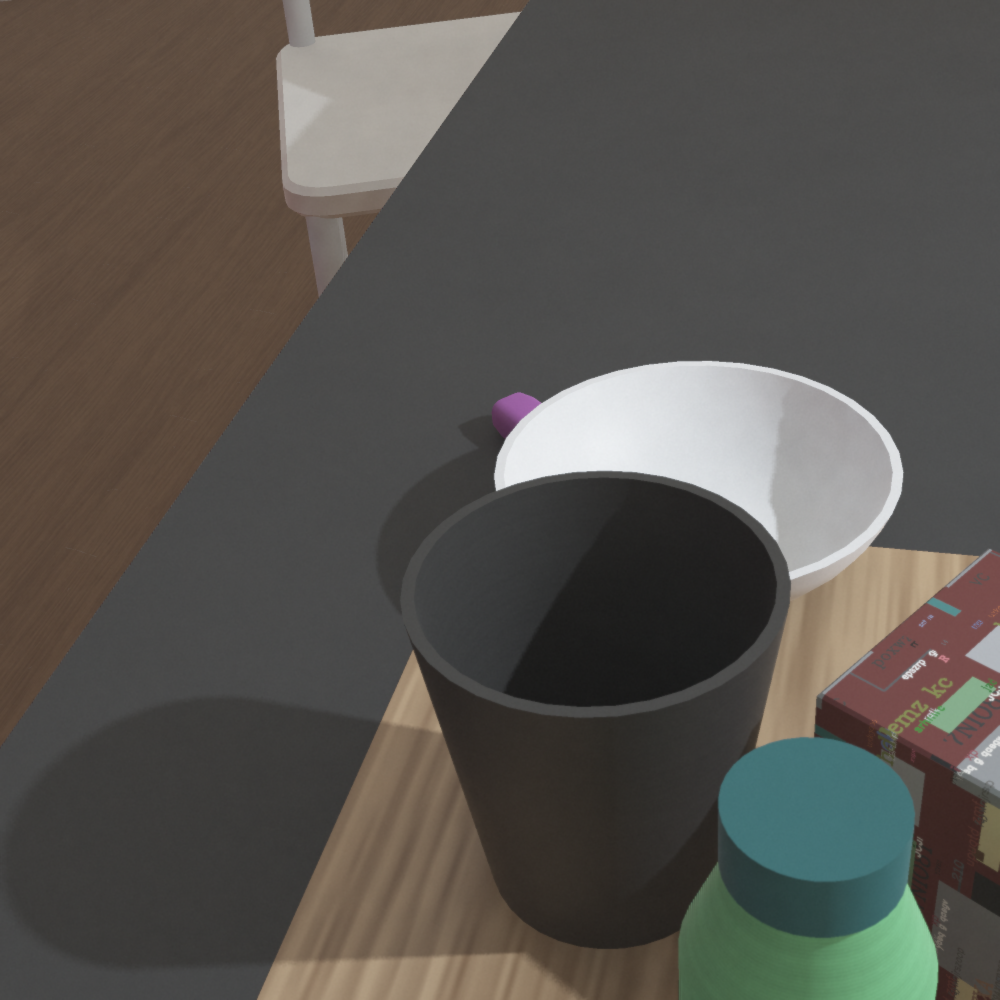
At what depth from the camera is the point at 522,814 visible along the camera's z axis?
1.070 feet

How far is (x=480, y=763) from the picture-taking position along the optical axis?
1.058 feet

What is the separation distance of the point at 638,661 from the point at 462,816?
6.3 centimetres

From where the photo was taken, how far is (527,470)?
1.569 ft

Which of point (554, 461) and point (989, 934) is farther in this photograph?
point (554, 461)

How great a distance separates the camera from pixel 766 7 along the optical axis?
0.898m

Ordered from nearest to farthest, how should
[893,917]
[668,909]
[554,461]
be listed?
[893,917] < [668,909] < [554,461]

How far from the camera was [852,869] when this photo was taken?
8.79 inches

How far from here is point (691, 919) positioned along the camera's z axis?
255 millimetres

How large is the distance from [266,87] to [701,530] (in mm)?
2662

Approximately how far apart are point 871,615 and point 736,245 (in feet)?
0.816

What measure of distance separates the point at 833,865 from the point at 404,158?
118.5 centimetres

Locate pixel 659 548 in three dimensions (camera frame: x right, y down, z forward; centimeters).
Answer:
(3.9, 1.2, 36.5)

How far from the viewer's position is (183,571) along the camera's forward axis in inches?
19.30

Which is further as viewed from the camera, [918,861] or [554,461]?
[554,461]

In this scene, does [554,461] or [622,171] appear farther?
[622,171]

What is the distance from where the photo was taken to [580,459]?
0.496 metres

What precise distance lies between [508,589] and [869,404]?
22.2cm

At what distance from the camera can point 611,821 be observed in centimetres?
32.0

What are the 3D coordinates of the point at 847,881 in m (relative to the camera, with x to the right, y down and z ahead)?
(0.051, 0.056, 0.222)

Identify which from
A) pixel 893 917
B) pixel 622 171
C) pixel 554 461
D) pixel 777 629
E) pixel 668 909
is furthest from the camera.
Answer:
pixel 622 171

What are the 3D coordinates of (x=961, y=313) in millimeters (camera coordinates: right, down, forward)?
(180, -73, 586)

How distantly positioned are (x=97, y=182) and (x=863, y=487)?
228.5 cm
